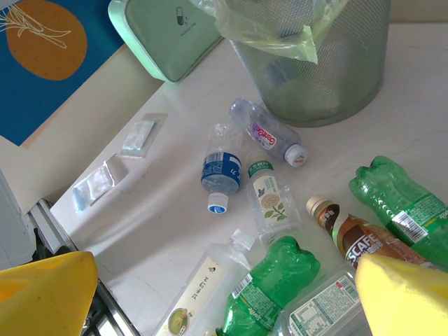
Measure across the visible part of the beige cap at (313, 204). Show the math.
Physical size ≈ 3.0 cm
Edges: (308, 211), (323, 195)
Apparent size = √((323 − 308)² + (211 − 195)²) = 22 px
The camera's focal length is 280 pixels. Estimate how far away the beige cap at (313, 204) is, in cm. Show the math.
Distance from the camera = focal length × physical size ÷ apparent size = 280 × 3.0 ÷ 22 = 38.2 cm
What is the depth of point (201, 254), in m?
0.426
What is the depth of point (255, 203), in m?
0.369
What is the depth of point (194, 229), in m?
0.457
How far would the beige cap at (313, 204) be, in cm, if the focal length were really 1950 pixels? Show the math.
Distance from the camera = focal length × physical size ÷ apparent size = 1950 × 3.0 ÷ 22 = 265.9 cm
